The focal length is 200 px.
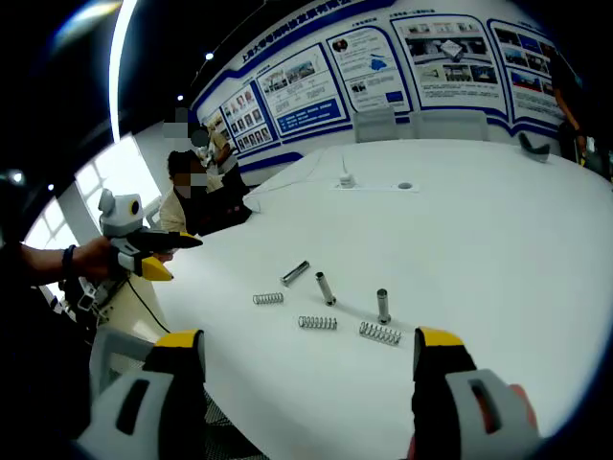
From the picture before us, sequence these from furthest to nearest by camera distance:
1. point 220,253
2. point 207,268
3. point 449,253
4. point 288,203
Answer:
point 288,203
point 220,253
point 207,268
point 449,253

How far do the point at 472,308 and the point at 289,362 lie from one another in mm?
241

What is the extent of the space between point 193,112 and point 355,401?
206.19 inches

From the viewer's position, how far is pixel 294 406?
0.165 meters

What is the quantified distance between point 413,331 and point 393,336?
0.089 feet

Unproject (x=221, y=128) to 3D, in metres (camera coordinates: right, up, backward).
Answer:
(-1.741, 2.138, -3.286)

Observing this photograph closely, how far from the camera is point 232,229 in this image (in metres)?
0.619

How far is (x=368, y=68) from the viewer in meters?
1.452

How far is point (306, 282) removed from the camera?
326 millimetres

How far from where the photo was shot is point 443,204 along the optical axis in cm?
36.0

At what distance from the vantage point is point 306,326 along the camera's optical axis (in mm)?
253

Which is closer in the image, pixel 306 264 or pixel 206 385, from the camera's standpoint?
pixel 206 385

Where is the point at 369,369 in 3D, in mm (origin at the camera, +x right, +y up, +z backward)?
(65, -145, -180)

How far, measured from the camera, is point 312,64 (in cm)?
169.9

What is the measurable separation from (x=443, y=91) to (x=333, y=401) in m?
2.224

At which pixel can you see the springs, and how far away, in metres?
[317, 323], 0.250 metres

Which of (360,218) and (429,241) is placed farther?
(360,218)

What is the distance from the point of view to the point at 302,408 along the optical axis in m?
0.161
